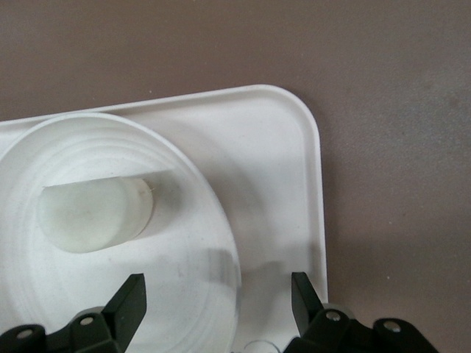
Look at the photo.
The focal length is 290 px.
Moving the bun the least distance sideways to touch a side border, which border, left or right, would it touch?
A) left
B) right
A
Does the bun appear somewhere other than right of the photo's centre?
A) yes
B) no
A
